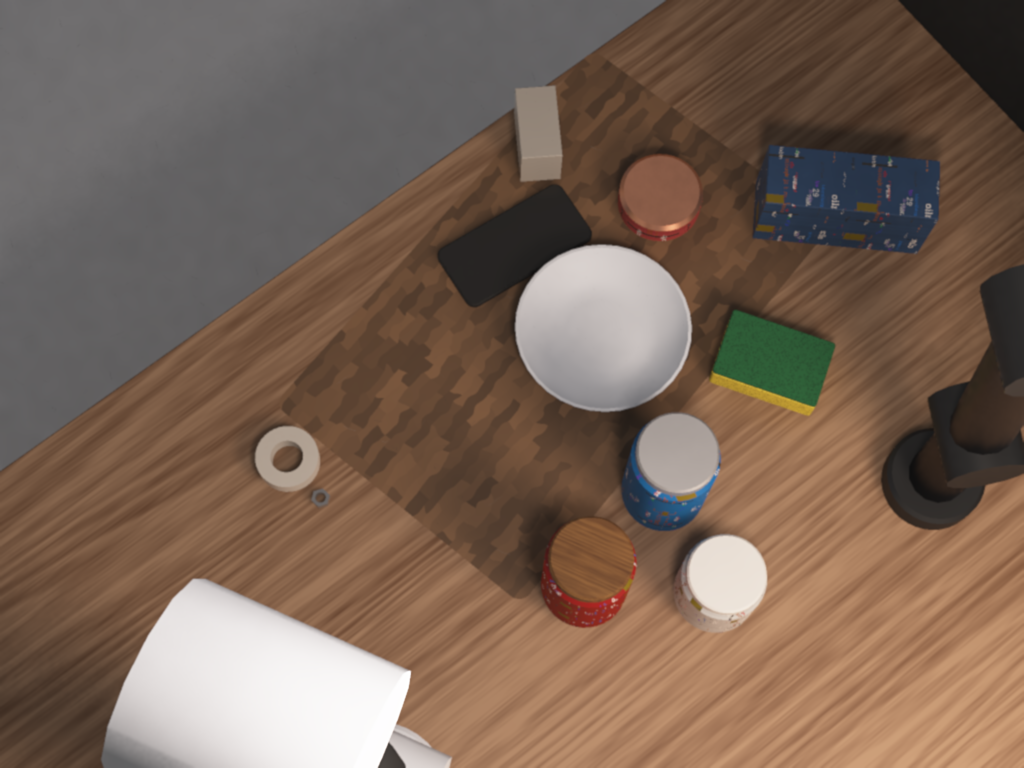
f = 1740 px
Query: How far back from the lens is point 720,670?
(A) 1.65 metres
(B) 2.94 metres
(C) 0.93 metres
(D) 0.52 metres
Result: A
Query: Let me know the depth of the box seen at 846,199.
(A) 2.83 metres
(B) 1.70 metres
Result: B
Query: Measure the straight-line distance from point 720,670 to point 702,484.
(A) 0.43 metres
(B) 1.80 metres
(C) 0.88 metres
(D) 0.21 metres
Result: D
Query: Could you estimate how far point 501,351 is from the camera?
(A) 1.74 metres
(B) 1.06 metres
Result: A
